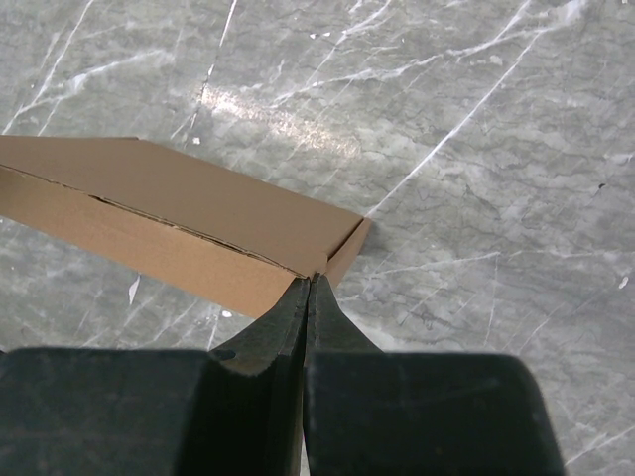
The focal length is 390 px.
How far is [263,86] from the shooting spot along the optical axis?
0.300 meters

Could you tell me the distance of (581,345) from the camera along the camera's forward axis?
0.271 m

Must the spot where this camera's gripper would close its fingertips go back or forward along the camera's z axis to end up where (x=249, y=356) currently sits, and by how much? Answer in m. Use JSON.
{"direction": "back", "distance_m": 0.075}

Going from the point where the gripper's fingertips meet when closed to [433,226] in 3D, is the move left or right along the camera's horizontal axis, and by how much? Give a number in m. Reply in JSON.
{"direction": "right", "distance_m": 0.084}

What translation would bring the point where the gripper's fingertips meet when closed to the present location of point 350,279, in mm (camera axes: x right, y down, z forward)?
(25, 15, 149)

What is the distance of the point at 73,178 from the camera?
19.1 centimetres

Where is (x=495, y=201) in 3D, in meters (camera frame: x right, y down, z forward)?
(0.121, -0.024, 0.275)

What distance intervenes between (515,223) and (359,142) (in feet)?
0.411

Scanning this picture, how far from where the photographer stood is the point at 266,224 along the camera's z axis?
201 millimetres

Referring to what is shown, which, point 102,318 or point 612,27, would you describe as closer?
point 612,27

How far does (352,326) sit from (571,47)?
0.273 metres

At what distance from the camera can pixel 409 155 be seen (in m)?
0.283

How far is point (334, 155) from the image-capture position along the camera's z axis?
0.963 ft

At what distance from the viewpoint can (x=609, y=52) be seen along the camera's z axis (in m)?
0.255

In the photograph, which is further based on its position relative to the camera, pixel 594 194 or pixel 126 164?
pixel 594 194

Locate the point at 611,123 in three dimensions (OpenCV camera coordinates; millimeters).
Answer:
(191, -75, 257)

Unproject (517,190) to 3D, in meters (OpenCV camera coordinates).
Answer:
(0.135, -0.031, 0.271)

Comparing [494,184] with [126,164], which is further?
[494,184]

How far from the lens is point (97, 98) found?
0.328m

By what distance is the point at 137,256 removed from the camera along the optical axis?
18.2 centimetres

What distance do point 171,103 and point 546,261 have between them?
310 mm

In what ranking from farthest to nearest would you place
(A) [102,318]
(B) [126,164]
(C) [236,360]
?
1. (A) [102,318]
2. (B) [126,164]
3. (C) [236,360]

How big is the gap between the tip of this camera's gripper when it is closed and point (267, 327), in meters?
0.058

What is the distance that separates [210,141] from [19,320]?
0.830 feet

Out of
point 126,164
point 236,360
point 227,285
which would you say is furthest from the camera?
point 126,164

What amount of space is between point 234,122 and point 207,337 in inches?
6.97

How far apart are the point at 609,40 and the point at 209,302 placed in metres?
0.344
